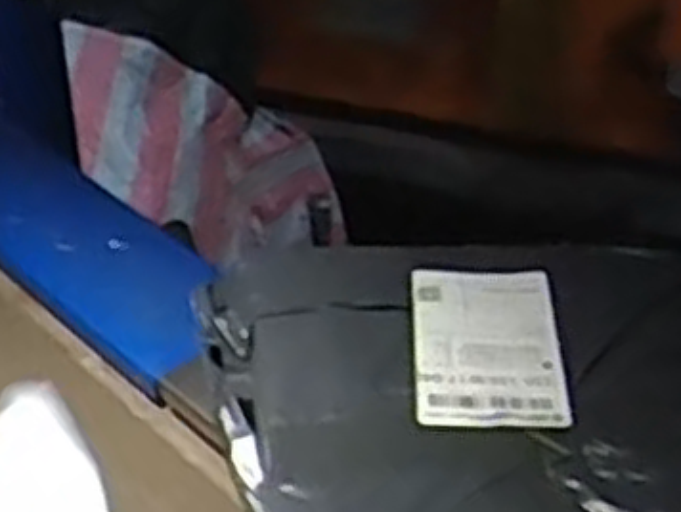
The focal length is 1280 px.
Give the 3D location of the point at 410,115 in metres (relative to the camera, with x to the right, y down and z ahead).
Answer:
(0.116, -0.233, 2.136)

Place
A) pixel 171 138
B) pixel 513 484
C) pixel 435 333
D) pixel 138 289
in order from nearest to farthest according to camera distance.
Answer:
pixel 513 484 < pixel 435 333 < pixel 138 289 < pixel 171 138

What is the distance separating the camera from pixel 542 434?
0.615 m

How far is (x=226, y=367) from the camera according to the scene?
750 millimetres

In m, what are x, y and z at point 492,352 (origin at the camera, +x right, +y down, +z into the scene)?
(0.079, 0.050, 0.662)

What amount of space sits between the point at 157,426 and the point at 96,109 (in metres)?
0.897

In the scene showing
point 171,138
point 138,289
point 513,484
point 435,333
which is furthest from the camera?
point 171,138

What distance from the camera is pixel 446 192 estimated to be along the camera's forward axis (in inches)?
84.09

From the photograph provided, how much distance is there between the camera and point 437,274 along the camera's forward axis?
71.9 cm

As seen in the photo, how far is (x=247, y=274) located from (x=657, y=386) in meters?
0.233

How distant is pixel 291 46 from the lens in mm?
2044

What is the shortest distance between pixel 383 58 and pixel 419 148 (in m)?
0.159

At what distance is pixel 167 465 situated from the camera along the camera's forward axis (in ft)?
2.681

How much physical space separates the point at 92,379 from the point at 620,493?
430 mm

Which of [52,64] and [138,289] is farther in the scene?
[52,64]

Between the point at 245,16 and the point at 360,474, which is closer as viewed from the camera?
the point at 360,474

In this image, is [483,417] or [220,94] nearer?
[483,417]

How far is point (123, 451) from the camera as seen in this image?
2.762ft

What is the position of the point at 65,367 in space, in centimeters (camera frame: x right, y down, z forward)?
(-19.4, 7.9, 89.7)

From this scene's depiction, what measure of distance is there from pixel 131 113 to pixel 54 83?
2.021 ft

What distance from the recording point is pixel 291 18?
2.025 meters

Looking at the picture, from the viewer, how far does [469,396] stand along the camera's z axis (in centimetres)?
63.5

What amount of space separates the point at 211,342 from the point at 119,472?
0.440 feet
